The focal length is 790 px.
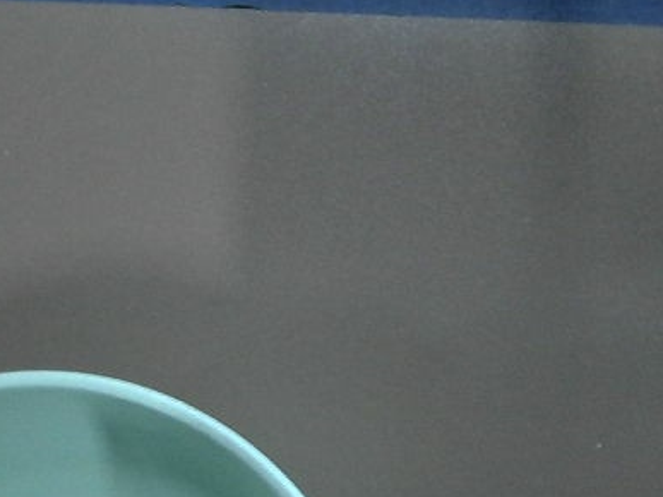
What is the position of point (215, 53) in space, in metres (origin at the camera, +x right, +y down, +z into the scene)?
(-0.030, -0.051, 0.209)

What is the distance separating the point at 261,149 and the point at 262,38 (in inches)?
1.15

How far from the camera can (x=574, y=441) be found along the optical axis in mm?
194

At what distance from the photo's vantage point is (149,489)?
0.624 ft

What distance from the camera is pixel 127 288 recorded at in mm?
204

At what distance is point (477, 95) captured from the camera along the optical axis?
204mm

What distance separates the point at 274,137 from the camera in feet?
0.68

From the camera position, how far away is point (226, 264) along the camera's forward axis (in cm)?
20.3

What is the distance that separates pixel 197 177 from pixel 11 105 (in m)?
0.05

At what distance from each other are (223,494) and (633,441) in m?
0.10

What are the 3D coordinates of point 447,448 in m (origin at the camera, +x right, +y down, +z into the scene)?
(0.029, 0.050, 0.195)

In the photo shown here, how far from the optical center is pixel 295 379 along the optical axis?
0.654 ft

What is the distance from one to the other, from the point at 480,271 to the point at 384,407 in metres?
0.04

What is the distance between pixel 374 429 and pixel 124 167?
0.09 meters

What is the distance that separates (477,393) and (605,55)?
90 millimetres

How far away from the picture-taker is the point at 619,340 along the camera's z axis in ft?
0.64

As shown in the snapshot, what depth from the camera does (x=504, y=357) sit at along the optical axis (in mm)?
197

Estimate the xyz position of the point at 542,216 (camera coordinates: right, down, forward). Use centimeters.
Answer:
(5.2, -0.8, 20.0)
